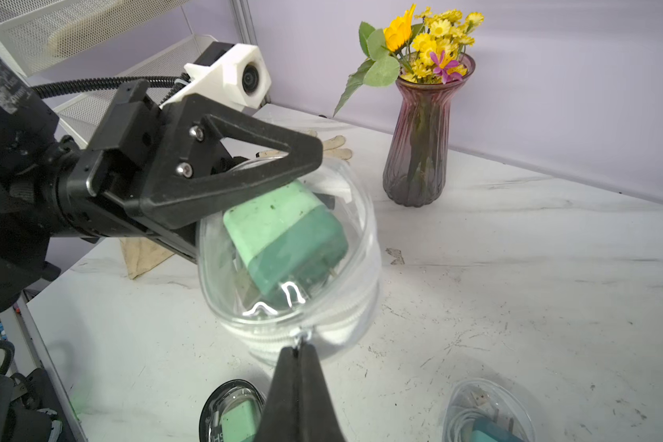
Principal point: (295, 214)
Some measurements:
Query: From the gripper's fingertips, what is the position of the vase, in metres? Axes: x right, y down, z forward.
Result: 0.194, -0.111, 0.337
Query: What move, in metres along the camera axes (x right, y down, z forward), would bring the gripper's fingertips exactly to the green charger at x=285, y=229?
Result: -0.005, -0.043, 0.015
